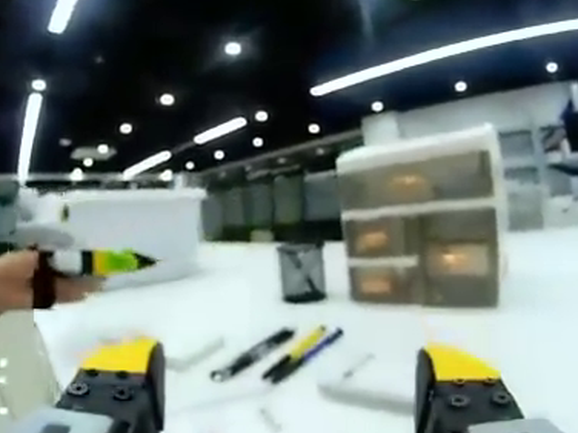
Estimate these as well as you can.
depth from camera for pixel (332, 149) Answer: 554 cm
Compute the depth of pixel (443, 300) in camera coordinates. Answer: 38 cm
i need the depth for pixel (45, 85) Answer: 303 cm
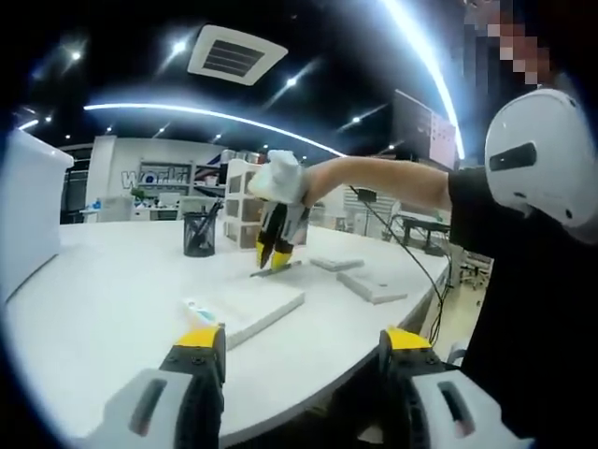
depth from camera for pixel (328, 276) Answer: 38 cm
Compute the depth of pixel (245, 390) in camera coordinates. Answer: 11 cm
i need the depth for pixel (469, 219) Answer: 24 cm
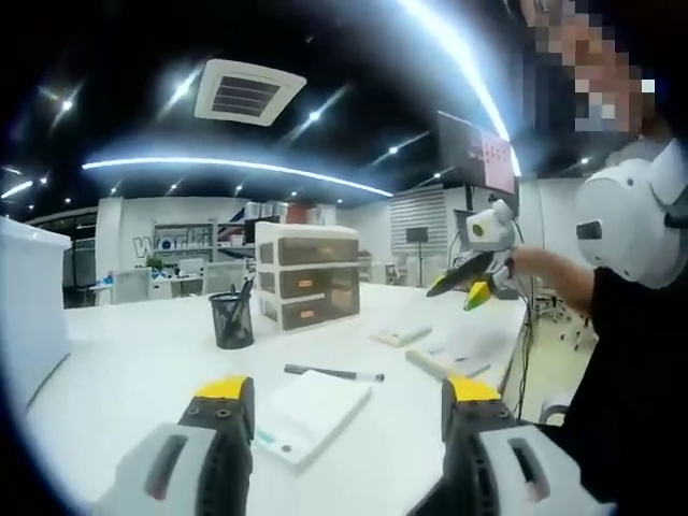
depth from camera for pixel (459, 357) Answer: 30 cm
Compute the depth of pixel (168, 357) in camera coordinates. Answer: 29 cm
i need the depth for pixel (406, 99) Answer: 209 cm
